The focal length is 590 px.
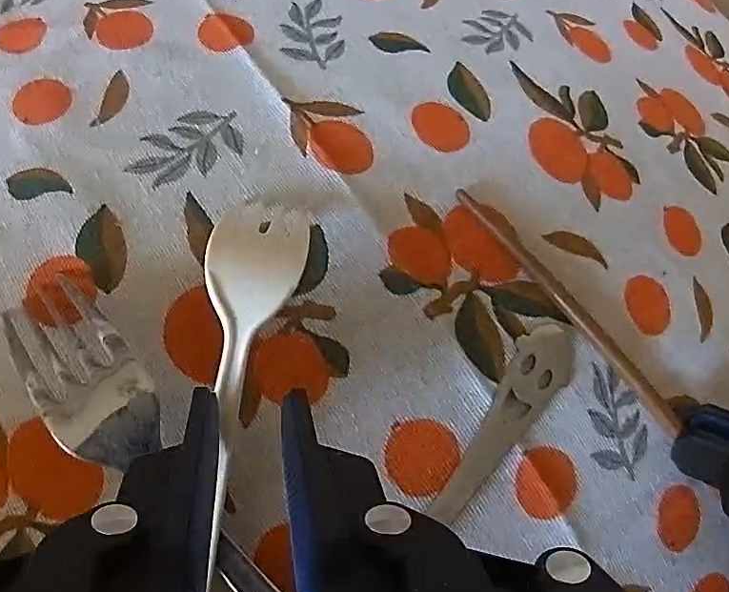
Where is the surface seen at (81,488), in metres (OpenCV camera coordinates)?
(-0.067, 0.048, 0.126)

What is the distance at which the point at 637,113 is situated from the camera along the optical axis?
22.2 centimetres

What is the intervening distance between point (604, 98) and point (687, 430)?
5.30 inches

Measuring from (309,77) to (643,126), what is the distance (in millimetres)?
141

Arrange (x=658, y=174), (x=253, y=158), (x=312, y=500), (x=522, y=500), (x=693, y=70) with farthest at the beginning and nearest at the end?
(x=693, y=70)
(x=658, y=174)
(x=253, y=158)
(x=522, y=500)
(x=312, y=500)

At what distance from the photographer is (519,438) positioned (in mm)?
156

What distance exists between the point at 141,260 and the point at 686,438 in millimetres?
170

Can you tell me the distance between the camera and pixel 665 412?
0.17 meters

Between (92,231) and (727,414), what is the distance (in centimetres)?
19.8

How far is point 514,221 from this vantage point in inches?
7.23

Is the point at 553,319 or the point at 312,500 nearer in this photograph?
the point at 312,500

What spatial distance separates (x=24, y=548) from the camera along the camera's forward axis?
0.12 metres

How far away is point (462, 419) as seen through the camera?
0.508 ft

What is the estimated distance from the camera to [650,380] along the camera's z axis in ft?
0.57

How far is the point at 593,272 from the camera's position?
0.18 metres

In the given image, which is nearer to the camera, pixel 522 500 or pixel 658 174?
pixel 522 500

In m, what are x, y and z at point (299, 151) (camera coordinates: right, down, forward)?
(-0.019, -0.044, 0.176)

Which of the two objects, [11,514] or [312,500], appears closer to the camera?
[312,500]

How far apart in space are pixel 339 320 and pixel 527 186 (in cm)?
8.2

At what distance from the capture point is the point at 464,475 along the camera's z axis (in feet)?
0.49

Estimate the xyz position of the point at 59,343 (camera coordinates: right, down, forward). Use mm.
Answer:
(-76, 13, 133)

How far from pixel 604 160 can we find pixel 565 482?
118mm

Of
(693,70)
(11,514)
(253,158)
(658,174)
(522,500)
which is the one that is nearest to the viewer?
(11,514)
